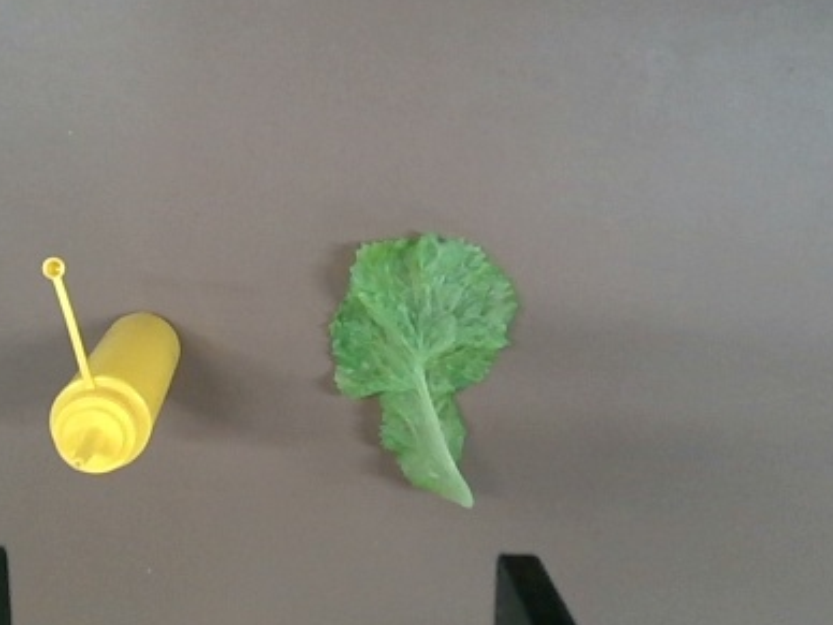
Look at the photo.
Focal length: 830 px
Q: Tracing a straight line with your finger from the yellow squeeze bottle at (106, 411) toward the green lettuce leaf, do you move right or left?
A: Right.
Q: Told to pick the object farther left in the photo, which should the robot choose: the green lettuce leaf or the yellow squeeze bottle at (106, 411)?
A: The yellow squeeze bottle.
